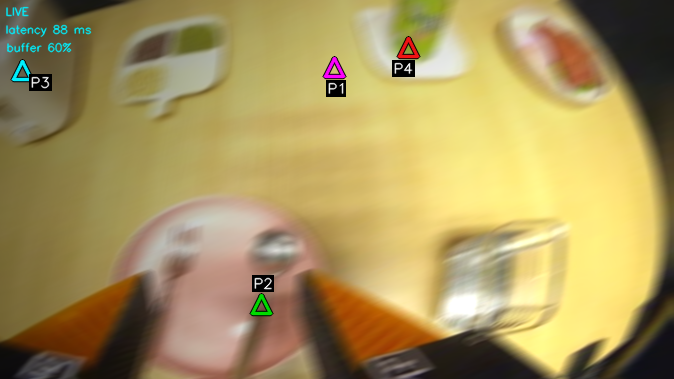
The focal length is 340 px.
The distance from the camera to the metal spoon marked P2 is 30 centimeters.
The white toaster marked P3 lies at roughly 25 centimeters from the camera.
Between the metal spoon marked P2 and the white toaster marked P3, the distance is 40 centimeters.
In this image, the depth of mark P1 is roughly 41 centimeters.
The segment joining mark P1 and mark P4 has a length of 10 centimeters.
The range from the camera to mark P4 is 39 centimeters.
